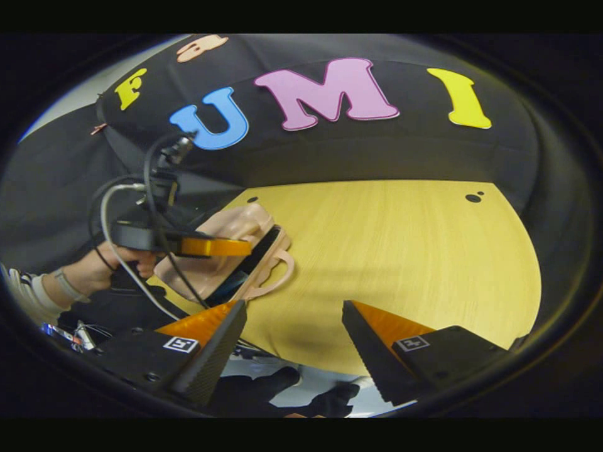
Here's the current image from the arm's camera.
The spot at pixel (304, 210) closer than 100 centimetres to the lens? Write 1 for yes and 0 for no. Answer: 1
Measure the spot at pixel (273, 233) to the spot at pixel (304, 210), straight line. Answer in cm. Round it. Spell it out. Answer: nineteen centimetres
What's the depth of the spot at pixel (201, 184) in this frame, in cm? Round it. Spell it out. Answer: seventy-seven centimetres
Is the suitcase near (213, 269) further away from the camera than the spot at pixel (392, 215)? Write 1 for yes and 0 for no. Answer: 0
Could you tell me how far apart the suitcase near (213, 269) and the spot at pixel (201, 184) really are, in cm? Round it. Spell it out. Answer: sixty-four centimetres
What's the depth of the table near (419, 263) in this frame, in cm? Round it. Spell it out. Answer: thirty-four centimetres
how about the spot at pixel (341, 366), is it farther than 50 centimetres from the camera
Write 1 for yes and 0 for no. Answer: 0
